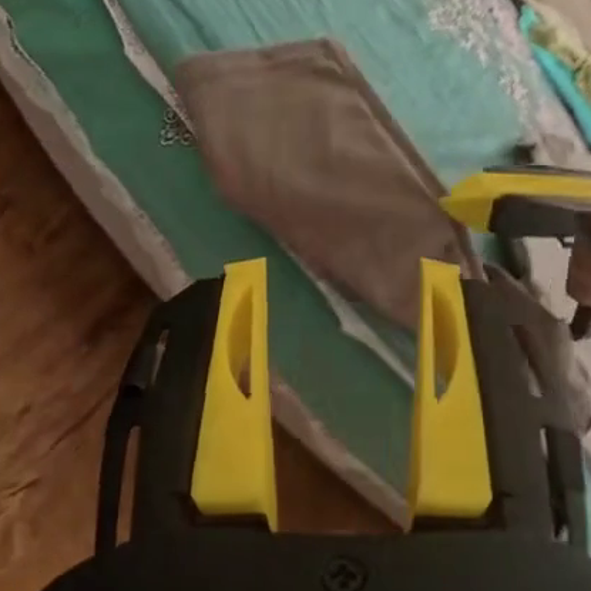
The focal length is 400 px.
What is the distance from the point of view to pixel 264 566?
2.01 inches

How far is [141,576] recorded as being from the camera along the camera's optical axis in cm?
5.1

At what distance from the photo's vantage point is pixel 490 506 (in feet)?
0.20

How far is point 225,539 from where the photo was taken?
2.15 inches

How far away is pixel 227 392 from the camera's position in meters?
0.08

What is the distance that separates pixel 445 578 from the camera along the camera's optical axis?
0.05 metres

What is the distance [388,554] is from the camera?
0.165ft

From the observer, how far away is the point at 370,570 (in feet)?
0.16

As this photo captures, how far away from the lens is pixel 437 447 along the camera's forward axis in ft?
0.23

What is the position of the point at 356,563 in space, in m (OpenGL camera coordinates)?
(0.008, -0.039, -0.050)
